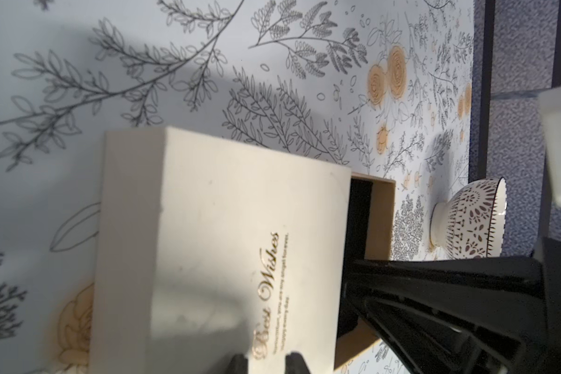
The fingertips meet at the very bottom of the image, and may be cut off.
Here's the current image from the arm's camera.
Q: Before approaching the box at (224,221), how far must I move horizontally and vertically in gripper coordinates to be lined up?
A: left by 1.0 centimeters, up by 4.3 centimeters
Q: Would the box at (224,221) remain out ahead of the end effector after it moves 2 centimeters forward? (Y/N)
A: N
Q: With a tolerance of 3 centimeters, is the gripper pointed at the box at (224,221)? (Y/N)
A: N
